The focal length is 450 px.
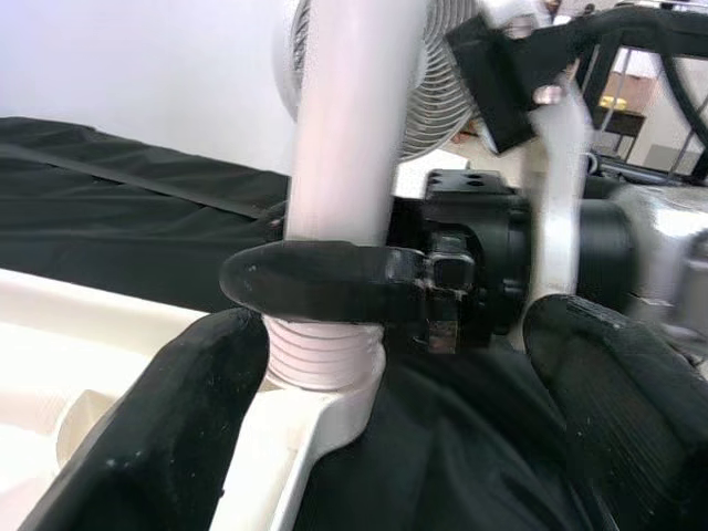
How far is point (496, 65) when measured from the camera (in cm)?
11.7

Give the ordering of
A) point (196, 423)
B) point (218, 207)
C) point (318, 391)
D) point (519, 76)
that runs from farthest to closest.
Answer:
point (218, 207) → point (318, 391) → point (519, 76) → point (196, 423)

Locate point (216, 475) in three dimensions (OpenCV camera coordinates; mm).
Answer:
(-23, 34, 71)

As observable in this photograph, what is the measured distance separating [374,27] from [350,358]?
0.123 meters

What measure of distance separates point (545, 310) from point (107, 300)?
0.202 m

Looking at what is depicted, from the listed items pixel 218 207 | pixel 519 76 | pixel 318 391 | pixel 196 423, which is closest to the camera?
pixel 196 423

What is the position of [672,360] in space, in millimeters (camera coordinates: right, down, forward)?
(46, 14, 66)

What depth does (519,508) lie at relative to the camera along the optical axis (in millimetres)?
202

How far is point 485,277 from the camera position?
13.6cm

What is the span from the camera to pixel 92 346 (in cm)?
22.2

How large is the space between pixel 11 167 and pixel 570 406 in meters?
0.480

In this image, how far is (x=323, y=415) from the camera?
0.188 meters

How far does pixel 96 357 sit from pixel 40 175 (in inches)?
10.06

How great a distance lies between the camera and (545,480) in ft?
0.713

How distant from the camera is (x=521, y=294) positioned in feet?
0.449

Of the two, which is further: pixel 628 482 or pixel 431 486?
pixel 431 486

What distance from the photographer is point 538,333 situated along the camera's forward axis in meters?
0.097

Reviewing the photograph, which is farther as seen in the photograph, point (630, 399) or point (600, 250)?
point (600, 250)

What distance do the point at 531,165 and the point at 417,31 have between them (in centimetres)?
5.9

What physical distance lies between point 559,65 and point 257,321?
0.098m

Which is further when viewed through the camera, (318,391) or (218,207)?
(218,207)

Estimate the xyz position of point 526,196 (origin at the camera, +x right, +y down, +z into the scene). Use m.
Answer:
(0.052, -0.021, 0.141)

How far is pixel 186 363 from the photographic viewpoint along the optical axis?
0.069m
